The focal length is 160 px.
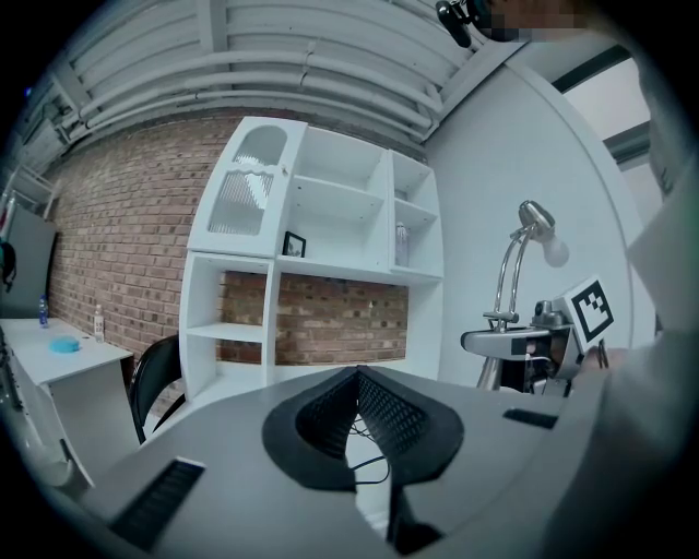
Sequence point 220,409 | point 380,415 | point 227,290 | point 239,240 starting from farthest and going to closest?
point 227,290
point 239,240
point 380,415
point 220,409

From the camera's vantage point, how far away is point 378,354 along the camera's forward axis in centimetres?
88.3

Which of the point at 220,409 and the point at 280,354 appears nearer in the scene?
the point at 220,409

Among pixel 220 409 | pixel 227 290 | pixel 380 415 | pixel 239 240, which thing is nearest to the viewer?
pixel 220 409

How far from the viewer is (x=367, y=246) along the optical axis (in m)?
0.785

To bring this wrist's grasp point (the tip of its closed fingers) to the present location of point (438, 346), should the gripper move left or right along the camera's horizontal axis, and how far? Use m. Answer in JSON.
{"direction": "right", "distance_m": 0.381}

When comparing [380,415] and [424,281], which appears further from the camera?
[424,281]

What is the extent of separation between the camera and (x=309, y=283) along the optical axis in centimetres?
80.0

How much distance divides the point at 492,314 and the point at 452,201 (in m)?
1.126

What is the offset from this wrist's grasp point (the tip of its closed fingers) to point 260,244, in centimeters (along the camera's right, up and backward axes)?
(-28.5, 16.9, -34.4)

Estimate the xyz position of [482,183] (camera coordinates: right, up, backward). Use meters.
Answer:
(0.777, 0.591, -0.749)

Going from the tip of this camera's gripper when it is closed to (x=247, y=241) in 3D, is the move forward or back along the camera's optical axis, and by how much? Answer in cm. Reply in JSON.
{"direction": "forward", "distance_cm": 33.2}

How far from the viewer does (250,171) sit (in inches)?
18.28

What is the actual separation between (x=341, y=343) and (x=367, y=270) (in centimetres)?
44.5

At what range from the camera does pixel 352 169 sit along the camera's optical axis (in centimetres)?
82.0

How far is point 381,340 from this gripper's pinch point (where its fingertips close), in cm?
85.0

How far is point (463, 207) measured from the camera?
893 millimetres

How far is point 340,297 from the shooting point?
2.773ft

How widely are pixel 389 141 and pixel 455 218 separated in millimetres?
860

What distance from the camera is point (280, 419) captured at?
0.048m

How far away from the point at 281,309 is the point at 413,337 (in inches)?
27.40

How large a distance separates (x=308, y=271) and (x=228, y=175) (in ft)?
1.547

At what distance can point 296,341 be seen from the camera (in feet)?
2.464

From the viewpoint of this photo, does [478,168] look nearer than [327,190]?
No

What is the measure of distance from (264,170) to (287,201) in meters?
0.139

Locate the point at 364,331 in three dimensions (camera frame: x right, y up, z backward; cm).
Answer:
(6.4, -26.6, -87.0)

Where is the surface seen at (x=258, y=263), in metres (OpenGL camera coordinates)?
(-0.298, 0.059, -0.480)
